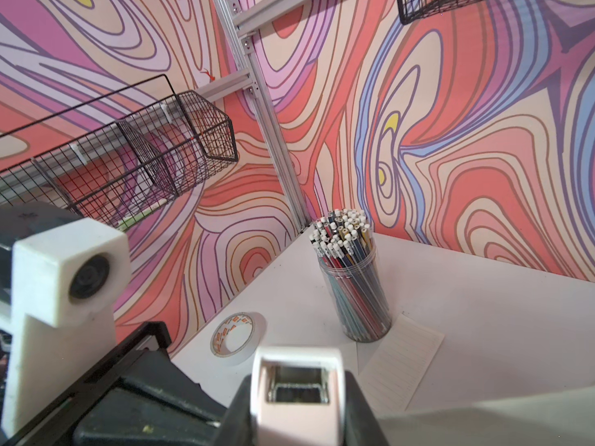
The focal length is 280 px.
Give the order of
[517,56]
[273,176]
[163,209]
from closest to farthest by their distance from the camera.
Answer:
[517,56] < [163,209] < [273,176]

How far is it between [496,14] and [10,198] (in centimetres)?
68.7

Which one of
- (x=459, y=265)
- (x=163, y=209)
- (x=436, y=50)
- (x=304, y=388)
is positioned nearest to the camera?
(x=304, y=388)

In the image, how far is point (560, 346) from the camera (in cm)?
33.5

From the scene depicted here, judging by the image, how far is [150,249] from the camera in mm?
555

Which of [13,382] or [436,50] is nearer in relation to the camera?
[13,382]

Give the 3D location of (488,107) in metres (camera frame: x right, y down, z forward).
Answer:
(0.270, -0.152, 0.389)

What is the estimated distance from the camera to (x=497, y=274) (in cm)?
44.7

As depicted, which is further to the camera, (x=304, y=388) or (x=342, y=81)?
(x=342, y=81)

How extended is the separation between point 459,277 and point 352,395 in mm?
472

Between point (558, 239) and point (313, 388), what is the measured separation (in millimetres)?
507

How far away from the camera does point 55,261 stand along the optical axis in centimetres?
9.7

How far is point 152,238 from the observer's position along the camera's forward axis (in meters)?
0.553

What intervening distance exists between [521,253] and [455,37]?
0.334m

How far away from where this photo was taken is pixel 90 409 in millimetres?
121

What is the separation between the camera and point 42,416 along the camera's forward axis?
120 mm

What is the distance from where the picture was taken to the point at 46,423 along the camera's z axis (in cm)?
11.6

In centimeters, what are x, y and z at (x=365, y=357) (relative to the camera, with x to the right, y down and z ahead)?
(10.3, 19.1, 40.9)

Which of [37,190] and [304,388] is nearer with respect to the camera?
[304,388]

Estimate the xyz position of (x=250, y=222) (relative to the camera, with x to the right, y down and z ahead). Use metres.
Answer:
(-0.120, 0.000, 0.700)

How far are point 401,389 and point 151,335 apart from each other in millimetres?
326

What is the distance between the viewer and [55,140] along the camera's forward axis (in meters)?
0.437
